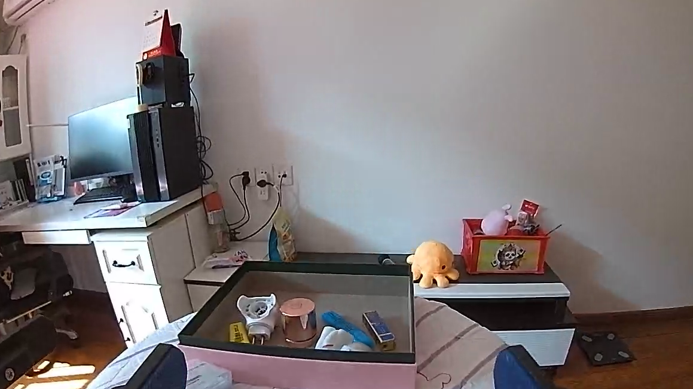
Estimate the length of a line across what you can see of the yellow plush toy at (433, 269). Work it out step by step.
True size ≈ 16.9 cm
Edge pixels: (424, 242), (440, 287)
Size in pixels = sqrt((440 - 424)^2 + (287 - 242)^2) = 48 px
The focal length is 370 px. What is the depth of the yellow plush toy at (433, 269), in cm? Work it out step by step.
Depth = focal length * true size / size in pixels = 370 * 16.9 / 48 = 130.3 cm
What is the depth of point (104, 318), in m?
1.827
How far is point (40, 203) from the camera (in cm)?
168.5
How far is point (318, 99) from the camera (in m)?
1.433
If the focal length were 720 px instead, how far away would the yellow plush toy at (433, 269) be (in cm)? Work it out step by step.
Depth = focal length * true size / size in pixels = 720 * 16.9 / 48 = 253.5 cm
